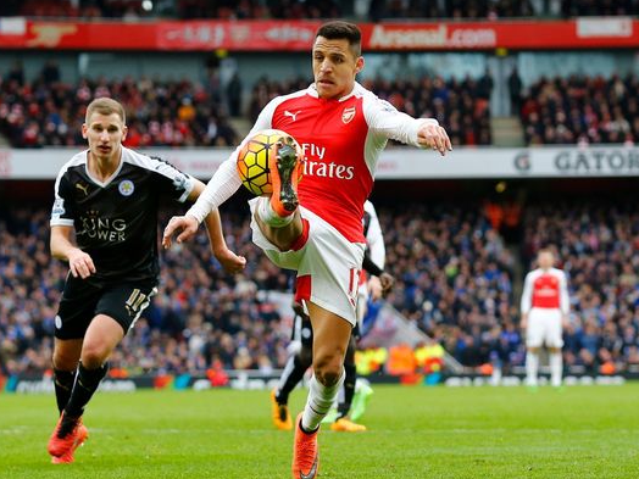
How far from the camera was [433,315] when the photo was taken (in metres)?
33.9

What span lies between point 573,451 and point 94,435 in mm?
4748

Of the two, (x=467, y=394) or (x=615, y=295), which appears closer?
(x=467, y=394)

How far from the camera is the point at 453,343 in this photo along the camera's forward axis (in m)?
32.5

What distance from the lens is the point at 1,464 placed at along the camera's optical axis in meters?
8.93

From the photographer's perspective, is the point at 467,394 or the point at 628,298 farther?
the point at 628,298

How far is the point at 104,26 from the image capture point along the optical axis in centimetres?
4027

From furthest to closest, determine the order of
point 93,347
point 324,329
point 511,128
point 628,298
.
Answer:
point 511,128, point 628,298, point 93,347, point 324,329

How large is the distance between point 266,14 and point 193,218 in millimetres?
35580

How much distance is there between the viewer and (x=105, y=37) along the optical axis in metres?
40.3

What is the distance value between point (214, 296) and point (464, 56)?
13364mm

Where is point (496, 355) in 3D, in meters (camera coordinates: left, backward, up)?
(-4.29, -31.59, -2.80)

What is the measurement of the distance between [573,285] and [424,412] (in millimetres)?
20216

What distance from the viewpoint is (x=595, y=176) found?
38.6 meters

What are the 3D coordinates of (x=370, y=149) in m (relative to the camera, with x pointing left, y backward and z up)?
(-0.30, -7.65, 0.53)

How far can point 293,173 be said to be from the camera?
22.5 feet

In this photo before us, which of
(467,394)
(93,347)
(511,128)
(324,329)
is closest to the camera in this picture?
(324,329)

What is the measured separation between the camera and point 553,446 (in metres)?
9.95

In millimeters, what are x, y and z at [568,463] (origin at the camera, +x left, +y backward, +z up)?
(-1602, -8408, -1442)

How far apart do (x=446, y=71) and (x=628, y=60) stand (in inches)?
238

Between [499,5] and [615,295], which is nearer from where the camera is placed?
[615,295]

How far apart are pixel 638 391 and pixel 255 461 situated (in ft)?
49.1

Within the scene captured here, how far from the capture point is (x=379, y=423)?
13.6m
